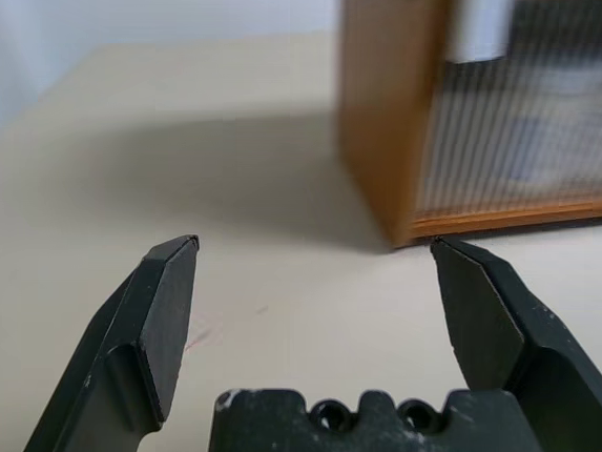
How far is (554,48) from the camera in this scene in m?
0.240

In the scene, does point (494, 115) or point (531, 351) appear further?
point (494, 115)

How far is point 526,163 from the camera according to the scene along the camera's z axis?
281 millimetres

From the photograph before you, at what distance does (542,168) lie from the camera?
0.934 ft

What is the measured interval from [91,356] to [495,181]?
0.280 metres

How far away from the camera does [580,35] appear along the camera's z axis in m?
0.238

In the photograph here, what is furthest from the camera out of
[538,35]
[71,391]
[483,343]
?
[538,35]

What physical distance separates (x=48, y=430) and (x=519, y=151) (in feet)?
0.964

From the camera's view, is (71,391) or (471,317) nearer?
(71,391)

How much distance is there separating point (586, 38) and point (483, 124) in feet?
0.229

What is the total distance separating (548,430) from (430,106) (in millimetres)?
205

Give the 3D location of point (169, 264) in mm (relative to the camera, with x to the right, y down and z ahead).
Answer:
(-27, 8, 84)

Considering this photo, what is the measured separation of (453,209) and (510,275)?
8.59 inches

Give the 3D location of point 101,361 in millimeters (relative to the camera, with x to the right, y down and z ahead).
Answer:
(-31, 21, 63)

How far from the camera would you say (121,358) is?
0.066m

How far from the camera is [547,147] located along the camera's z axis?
0.910 ft

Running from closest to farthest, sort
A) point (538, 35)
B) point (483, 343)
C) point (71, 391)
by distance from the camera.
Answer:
point (71, 391)
point (483, 343)
point (538, 35)

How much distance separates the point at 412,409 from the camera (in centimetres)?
6.4

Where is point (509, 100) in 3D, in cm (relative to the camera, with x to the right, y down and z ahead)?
(12.7, -7.7, 25.5)

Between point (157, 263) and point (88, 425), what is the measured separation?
32mm

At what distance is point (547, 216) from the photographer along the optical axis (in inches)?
11.69

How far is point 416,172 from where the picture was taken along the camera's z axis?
266 mm
